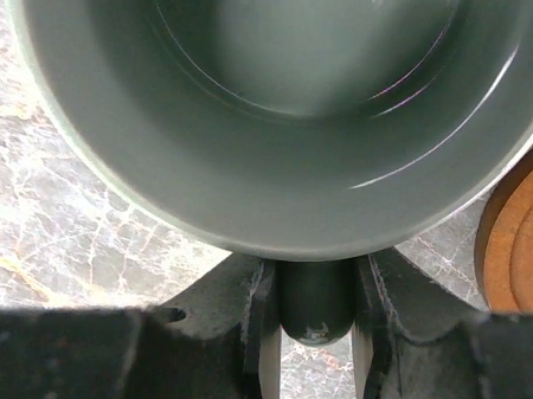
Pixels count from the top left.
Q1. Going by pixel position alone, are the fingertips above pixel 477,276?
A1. yes

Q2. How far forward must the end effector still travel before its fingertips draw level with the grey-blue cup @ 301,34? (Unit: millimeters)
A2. 27 mm

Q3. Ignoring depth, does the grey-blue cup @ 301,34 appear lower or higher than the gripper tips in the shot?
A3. higher

